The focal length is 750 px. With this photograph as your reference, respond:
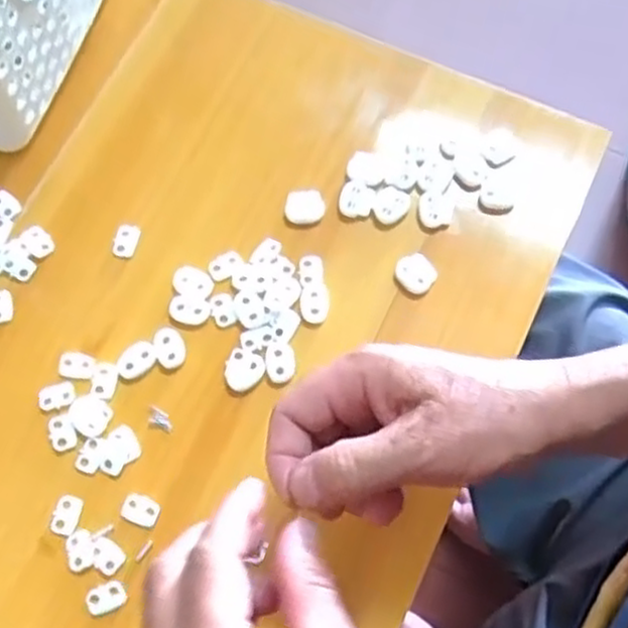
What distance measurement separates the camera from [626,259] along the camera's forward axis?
3.459ft

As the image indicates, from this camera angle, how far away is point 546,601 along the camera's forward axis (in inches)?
17.86

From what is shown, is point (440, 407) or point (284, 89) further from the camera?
point (284, 89)

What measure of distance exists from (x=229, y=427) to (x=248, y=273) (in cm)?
8.9

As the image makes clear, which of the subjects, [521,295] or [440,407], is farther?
[521,295]

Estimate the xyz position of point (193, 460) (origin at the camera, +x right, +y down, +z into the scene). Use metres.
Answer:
(-0.064, 0.078, 0.400)

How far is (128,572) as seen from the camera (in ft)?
1.251

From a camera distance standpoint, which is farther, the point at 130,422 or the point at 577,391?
the point at 130,422

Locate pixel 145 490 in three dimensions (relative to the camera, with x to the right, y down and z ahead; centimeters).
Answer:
(-8.8, 9.3, 39.5)

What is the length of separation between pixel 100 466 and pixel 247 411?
8.3 centimetres

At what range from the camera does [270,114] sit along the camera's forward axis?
1.490ft

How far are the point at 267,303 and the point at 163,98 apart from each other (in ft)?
0.462

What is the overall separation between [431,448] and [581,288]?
0.866ft

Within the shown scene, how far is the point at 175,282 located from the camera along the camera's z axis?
430mm

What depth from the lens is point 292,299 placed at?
42.2 centimetres

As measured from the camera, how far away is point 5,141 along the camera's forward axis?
44.6 centimetres

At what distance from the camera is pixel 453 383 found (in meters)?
0.306

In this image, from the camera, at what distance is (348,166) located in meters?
0.449

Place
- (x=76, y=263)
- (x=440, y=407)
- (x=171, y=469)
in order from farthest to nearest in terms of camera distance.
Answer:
(x=76, y=263), (x=171, y=469), (x=440, y=407)

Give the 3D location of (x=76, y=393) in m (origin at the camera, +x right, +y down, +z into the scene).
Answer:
(-0.130, 0.044, 0.413)

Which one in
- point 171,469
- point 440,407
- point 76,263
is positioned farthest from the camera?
point 76,263

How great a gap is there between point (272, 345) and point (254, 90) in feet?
0.510

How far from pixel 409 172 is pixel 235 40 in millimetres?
130
